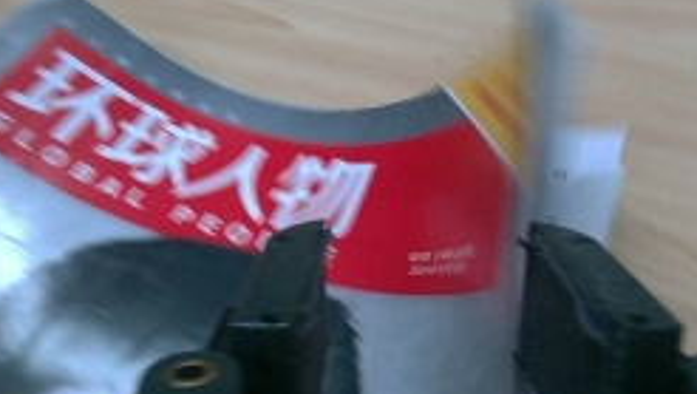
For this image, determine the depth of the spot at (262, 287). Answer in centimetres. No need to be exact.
8cm.
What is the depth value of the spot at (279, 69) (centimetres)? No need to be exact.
24cm.
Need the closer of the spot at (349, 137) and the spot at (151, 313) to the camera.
The spot at (151, 313).
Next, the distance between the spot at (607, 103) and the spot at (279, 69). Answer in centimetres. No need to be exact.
12cm.
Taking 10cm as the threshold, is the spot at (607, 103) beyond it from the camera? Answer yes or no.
Yes.
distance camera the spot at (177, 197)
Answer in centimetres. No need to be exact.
20cm.
